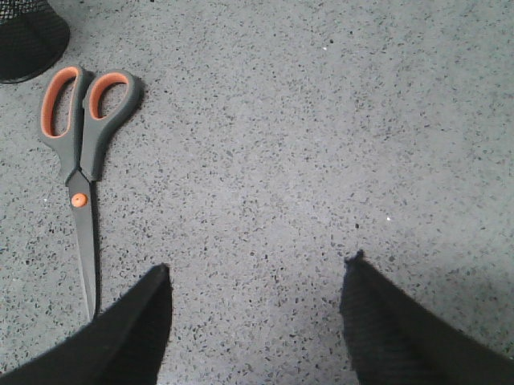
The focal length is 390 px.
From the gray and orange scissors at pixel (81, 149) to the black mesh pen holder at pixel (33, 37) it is 11.7 cm.
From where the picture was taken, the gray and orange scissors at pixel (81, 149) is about 29.0 cm away.
